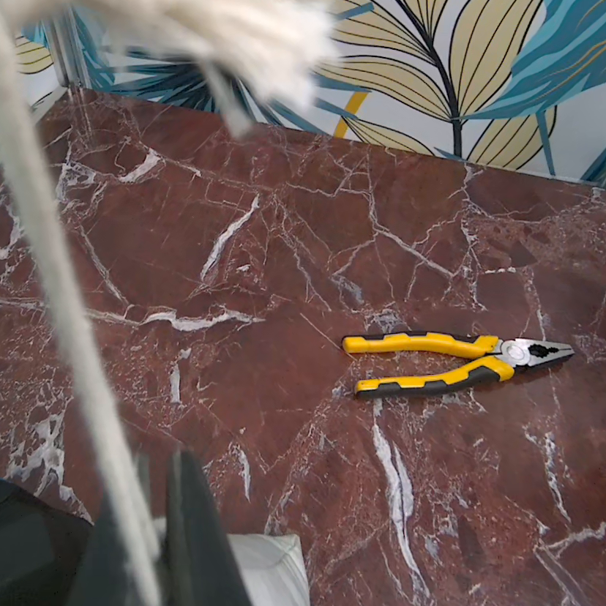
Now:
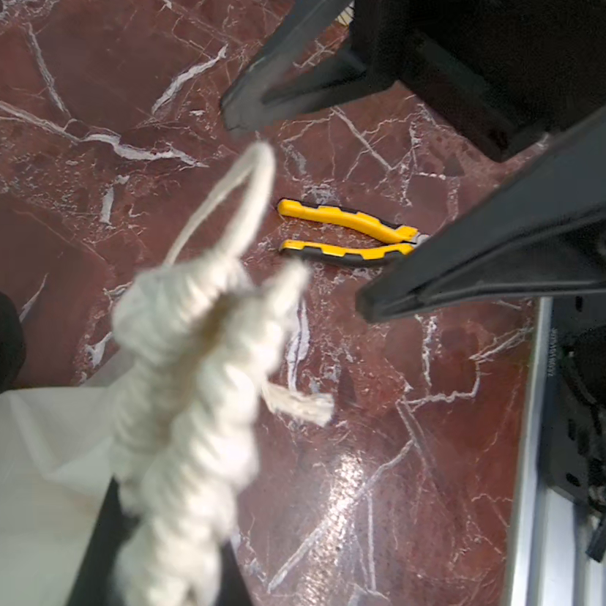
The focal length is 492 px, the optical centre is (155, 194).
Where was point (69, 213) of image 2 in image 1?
[141, 400]
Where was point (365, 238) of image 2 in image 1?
[445, 358]
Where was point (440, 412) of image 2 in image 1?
[592, 553]
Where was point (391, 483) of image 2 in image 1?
out of view
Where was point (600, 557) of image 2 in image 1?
out of view
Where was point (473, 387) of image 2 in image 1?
out of view
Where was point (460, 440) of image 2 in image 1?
out of view
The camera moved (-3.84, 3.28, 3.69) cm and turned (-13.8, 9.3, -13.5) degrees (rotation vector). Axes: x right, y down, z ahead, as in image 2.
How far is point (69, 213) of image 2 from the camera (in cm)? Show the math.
In image 1: (141, 400)
Lens distortion: small, but non-square pixels can throw off triangulation
Depth ≈ 41.0 cm
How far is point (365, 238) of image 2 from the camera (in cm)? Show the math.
In image 1: (445, 358)
Lens distortion: small, but non-square pixels can throw off triangulation
Depth ≈ 44.1 cm
